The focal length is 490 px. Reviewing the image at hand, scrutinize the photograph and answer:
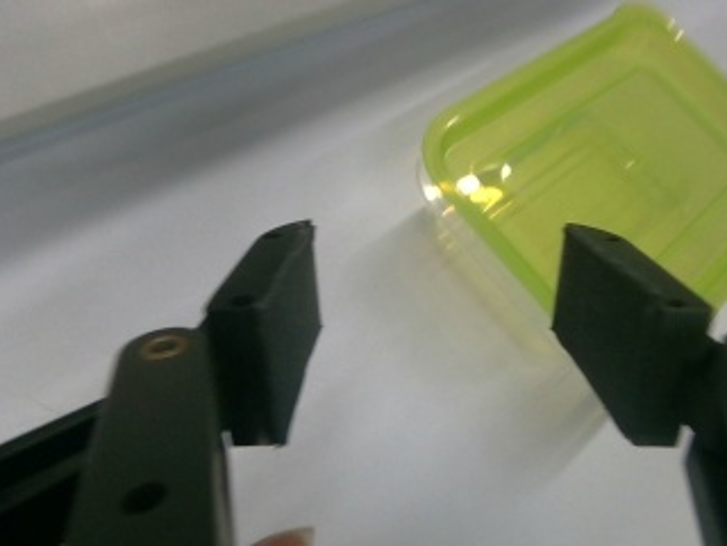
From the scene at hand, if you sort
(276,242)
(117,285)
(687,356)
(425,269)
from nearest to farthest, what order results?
(687,356), (276,242), (117,285), (425,269)

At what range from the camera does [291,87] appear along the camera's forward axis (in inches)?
8.75

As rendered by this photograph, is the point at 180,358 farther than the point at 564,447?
No

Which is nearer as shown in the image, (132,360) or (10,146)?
(132,360)

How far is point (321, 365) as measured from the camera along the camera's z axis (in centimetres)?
17.8

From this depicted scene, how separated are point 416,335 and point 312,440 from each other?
0.176ft

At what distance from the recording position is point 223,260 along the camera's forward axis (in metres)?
0.187

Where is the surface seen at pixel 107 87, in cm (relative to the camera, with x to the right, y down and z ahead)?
(-9.5, -6.9, 19.2)

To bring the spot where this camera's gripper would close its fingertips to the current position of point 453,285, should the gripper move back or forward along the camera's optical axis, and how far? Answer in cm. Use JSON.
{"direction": "forward", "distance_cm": 9.2}

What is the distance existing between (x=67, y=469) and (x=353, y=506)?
4.40 inches

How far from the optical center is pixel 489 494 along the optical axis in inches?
6.68

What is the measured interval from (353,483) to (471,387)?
0.055 metres

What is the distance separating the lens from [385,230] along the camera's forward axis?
20.3 centimetres

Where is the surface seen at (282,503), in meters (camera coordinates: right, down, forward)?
(-0.025, 0.074, 0.159)

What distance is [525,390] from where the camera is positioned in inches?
7.35

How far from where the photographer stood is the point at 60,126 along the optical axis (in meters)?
0.193

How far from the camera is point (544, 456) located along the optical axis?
178mm

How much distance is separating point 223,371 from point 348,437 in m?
0.098

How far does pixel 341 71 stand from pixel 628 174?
147 mm

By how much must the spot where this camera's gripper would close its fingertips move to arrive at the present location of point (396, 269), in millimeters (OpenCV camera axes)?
(0, 3, 90)

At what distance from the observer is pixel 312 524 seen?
0.519ft

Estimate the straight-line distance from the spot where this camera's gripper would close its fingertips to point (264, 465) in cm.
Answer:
9.8

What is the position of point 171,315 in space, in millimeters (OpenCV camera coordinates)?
(-66, 15, 177)

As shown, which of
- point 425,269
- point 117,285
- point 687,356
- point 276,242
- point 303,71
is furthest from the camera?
point 303,71

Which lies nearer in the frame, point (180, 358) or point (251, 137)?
point (180, 358)

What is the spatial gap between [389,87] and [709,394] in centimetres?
19.8

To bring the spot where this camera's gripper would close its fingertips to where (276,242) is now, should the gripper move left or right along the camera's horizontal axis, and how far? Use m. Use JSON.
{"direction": "left", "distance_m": 0.031}
